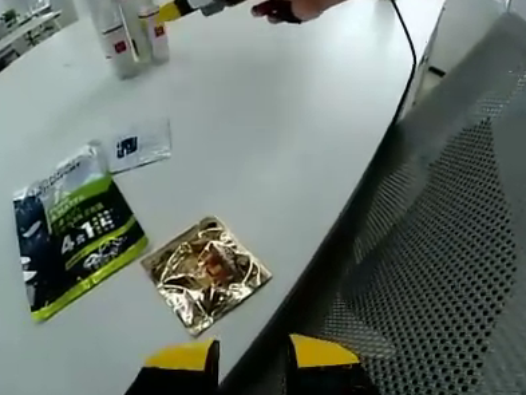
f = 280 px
As seen in the photo, which lies farther from the camera: the green pouch seen at (75,229) or the worktop seen at (248,126)? Tell me briefly.
The worktop is deeper.
How broad is the gold foil sachet seen at (205,273)? Tell me briefly.
About 2.4in.
For the log: distance between the gold foil sachet seen at (205,273) and the green pouch seen at (75,229)? Tell me briefly.
It's about 4.7in.
